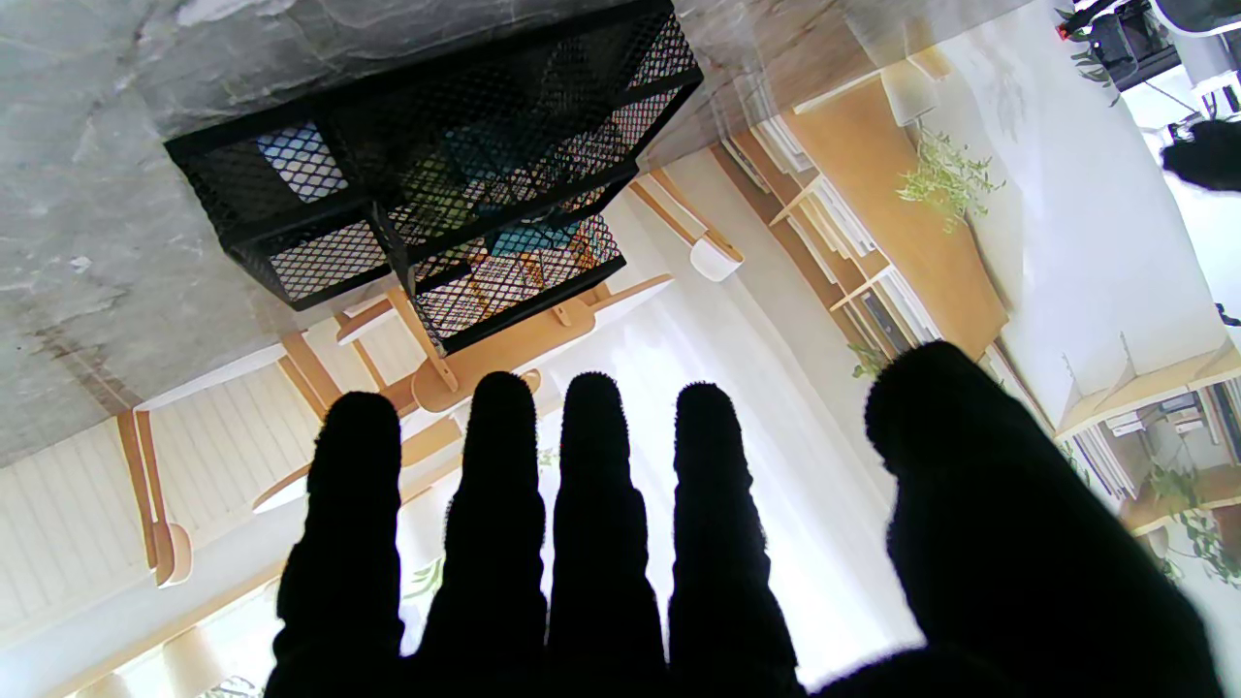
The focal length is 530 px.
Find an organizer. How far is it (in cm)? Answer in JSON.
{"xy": [489, 224], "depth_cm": 19.9}
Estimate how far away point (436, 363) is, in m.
0.477
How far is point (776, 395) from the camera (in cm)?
51.6
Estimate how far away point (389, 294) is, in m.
0.488
